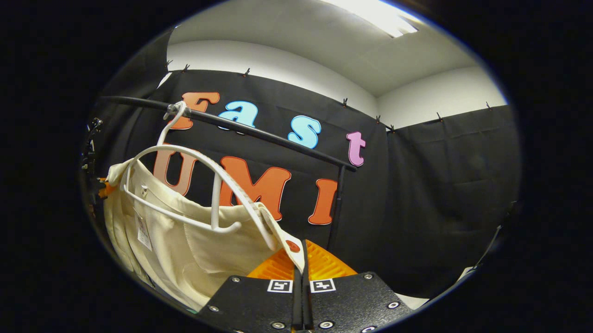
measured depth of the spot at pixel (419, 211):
80.1 cm
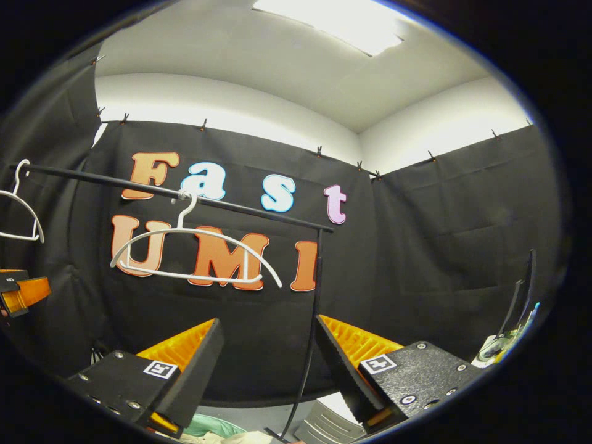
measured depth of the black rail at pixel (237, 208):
45.5 cm
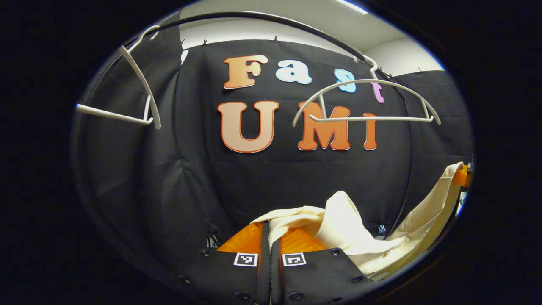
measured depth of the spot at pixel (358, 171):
78.2 cm
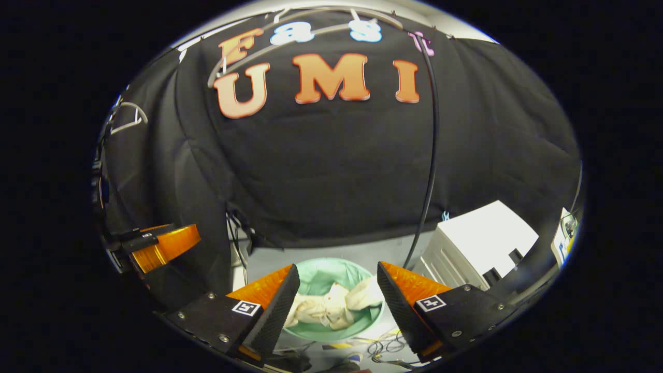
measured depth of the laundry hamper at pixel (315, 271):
61.2 cm
